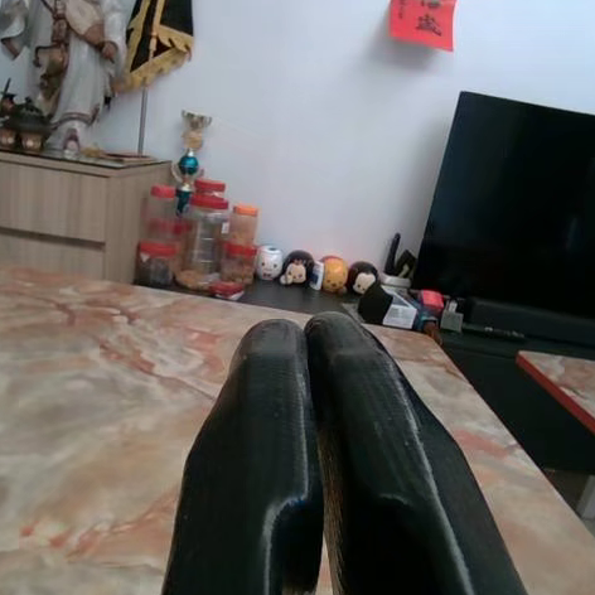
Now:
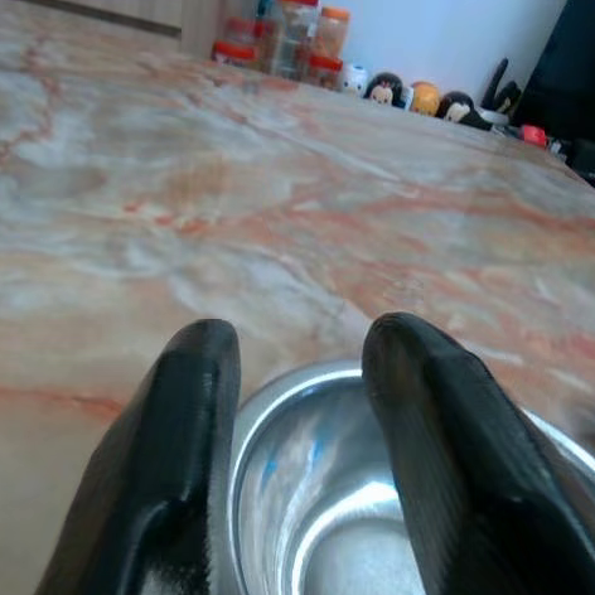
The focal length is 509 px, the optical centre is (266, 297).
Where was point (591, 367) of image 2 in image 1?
out of view
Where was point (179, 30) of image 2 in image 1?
[103, 244]
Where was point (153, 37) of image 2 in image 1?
[78, 251]
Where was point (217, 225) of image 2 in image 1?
[110, 534]
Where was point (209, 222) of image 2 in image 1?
[103, 532]
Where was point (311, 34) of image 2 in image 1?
[225, 230]
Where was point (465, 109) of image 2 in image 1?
[371, 277]
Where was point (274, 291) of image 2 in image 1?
out of view
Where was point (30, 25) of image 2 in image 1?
out of view
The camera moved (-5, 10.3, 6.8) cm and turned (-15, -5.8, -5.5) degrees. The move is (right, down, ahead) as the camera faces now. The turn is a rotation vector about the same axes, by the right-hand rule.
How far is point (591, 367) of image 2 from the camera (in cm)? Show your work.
Match in image 1: out of view, so can't triangulate
Depth by eye ≈ 27.2 cm
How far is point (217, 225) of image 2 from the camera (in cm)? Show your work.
Match in image 1: (110, 534)
Lens distortion: small
Corrected for the turn = (110, 534) rotated by (15, 5.8, 5.5) degrees = (161, 371)
Shift in y = 371 − 225 = 146 px
Pixels from centre = 371 − 297 = 74 px
Depth = (focal length × move down − pixels from centre × move ahead) / shift = (509 × 10.3 − 74 × 6.8) / 146 = (5242.7 − 503.2) / 146 = 4739.5 / 146 = 32.5 cm
